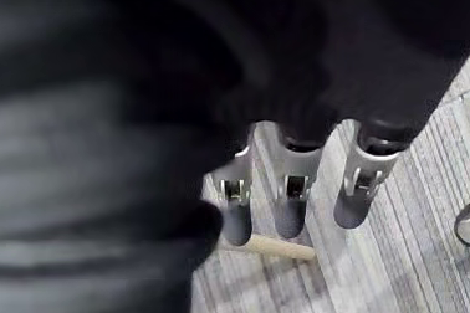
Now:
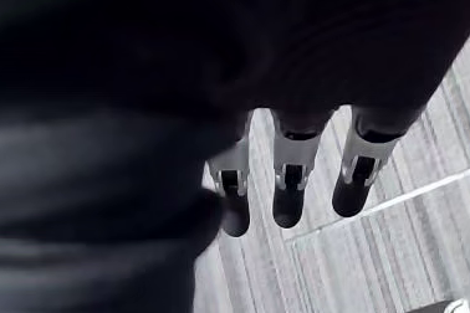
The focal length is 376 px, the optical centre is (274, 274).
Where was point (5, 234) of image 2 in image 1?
on the gripper
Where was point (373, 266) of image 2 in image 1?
out of view
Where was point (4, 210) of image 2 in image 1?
on the gripper
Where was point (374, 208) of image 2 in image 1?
out of view
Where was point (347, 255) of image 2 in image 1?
out of view
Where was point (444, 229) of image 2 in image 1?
out of view
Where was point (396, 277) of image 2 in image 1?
out of view
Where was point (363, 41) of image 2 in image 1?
on the gripper
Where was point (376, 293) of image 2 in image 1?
out of view
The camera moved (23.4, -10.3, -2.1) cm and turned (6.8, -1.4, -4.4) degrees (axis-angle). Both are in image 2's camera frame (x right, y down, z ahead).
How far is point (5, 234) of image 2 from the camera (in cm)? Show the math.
Same point in image 1: it moves with the camera, so can't triangulate
Depth ≈ 4.8 cm
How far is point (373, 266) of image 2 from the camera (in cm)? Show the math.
Same point in image 1: out of view, so can't triangulate
Depth ≈ 55.5 cm
